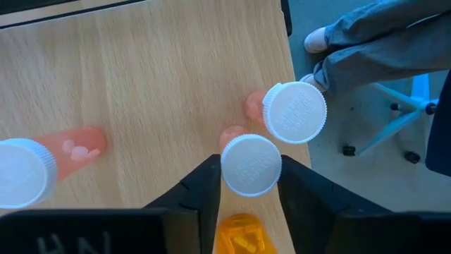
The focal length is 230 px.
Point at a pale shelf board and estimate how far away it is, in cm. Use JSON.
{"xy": [156, 84], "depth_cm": 14.5}
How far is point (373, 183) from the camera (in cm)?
114.9
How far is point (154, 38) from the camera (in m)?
0.141
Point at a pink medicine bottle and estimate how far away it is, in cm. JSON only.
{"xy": [251, 164], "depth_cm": 9.6}
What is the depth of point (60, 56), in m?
0.136
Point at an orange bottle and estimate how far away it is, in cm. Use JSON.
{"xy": [239, 236], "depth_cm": 15.4}
